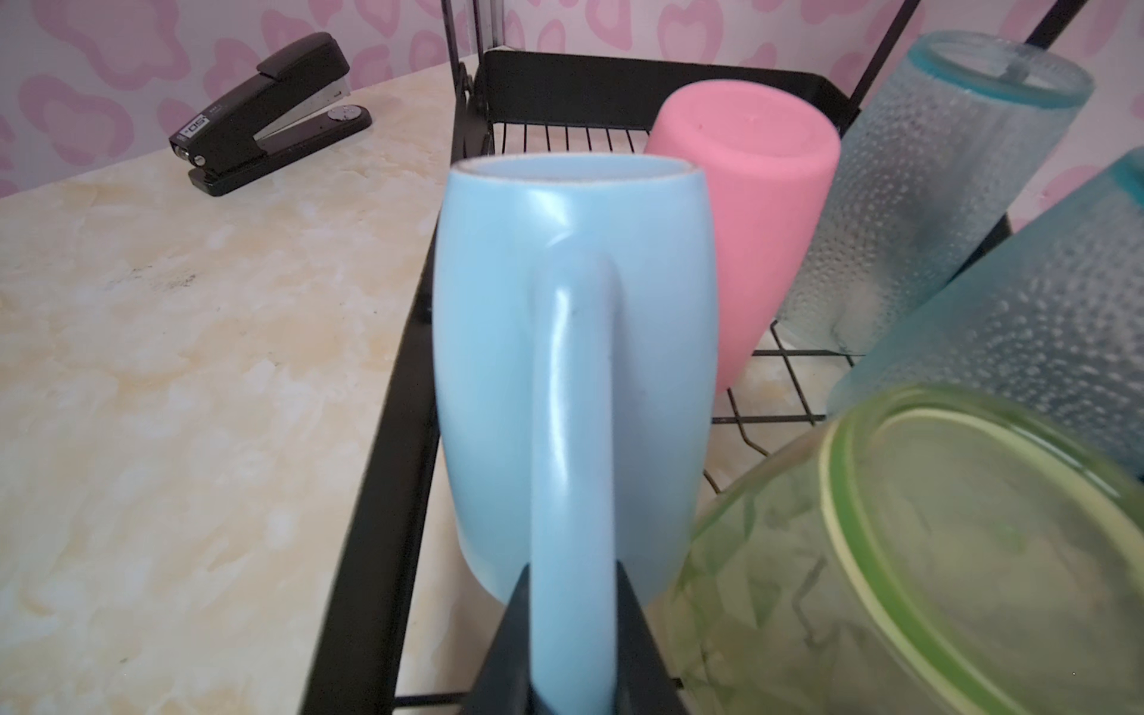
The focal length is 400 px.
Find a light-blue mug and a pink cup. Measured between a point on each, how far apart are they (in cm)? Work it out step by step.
Light-blue mug: at (578, 304), depth ≈ 6.3 cm
Pink cup: at (764, 145), depth ≈ 12.1 cm
Offset across the image ≈ 7.9 cm
Depth offset = 12.1 − 6.3 = 5.8 cm
Distance = √(offset across the image² + depth offset²) = √(7.9² + 5.8²) = 9.8 cm
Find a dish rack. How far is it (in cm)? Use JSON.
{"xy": [534, 102], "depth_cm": 33.4}
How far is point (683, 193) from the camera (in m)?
0.08
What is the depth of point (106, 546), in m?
0.16
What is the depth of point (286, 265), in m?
0.26
